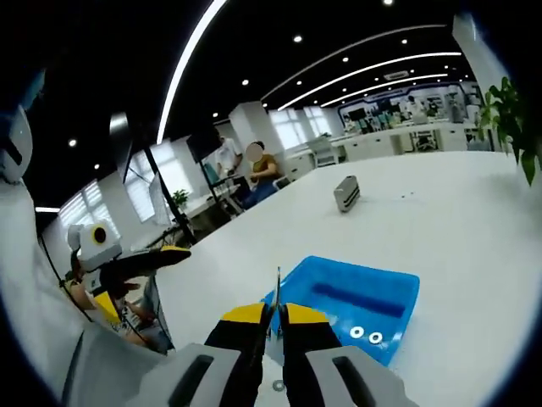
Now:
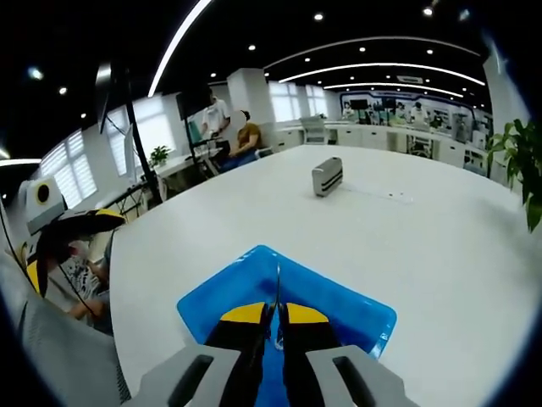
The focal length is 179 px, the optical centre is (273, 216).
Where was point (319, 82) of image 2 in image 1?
[315, 102]
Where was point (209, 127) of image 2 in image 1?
[223, 166]
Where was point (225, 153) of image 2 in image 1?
[244, 188]
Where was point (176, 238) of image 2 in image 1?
[224, 269]
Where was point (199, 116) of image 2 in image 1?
[212, 157]
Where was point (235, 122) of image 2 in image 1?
[248, 157]
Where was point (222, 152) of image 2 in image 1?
[240, 188]
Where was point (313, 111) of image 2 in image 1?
[317, 132]
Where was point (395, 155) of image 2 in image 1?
[402, 158]
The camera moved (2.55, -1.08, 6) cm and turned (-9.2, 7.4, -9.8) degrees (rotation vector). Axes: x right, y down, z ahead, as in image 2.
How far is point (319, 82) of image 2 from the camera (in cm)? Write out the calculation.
Match in image 1: (315, 102)
Lens distortion: too large to triangulate
Depth ~ 480.7 cm
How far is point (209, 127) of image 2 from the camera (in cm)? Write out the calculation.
Match in image 1: (223, 166)
Lens distortion: too large to triangulate
Depth ~ 217.4 cm
